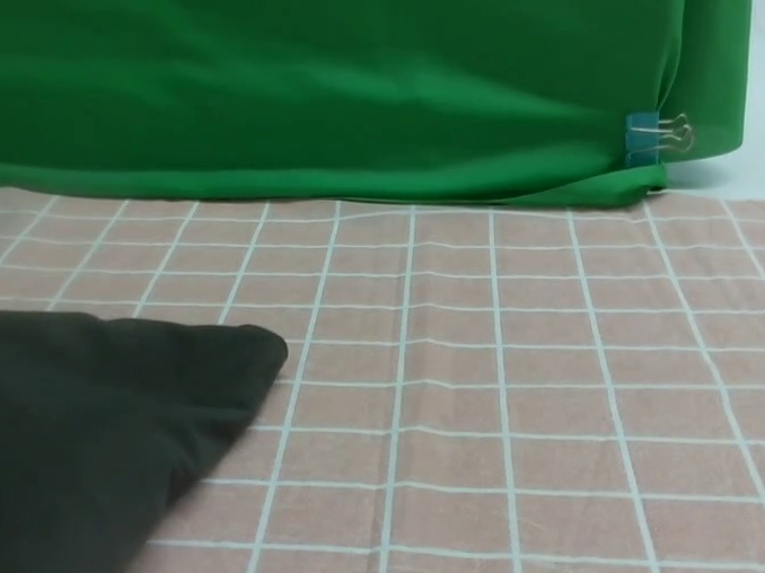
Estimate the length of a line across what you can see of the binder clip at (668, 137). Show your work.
Real size ≈ 4.6 cm
Endpoints: (625, 140), (694, 136)
Size in pixels = √((694 - 625)² + (140 - 136)²) = 69 px
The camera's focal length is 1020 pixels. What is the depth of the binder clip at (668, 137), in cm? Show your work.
Distance = focal length × real size / size in pixels = 1020 × 4.6 / 69 = 68.0 cm
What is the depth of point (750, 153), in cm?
72.5
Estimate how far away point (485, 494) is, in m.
0.410
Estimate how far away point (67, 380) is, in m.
0.425
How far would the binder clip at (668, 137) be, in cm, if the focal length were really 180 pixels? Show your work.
Distance = focal length × real size / size in pixels = 180 × 4.6 / 69 = 12.0 cm
